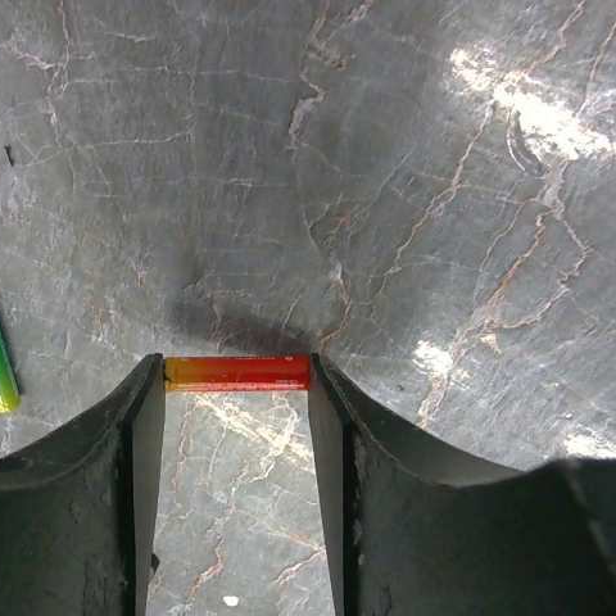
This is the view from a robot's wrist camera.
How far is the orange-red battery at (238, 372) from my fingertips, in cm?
Close to 0.4 cm.

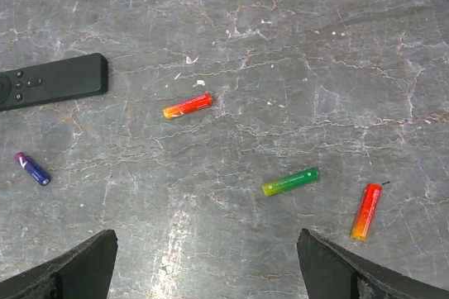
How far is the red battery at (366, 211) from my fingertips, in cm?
Close to 14.6 cm.

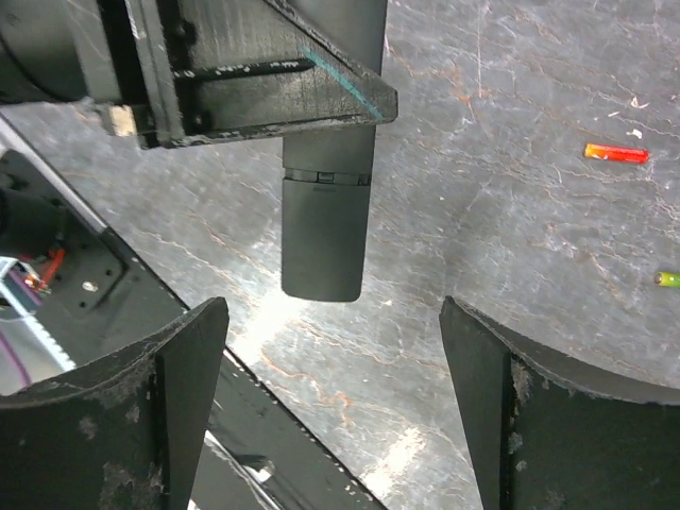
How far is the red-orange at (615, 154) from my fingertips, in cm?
Close to 28.5 cm.

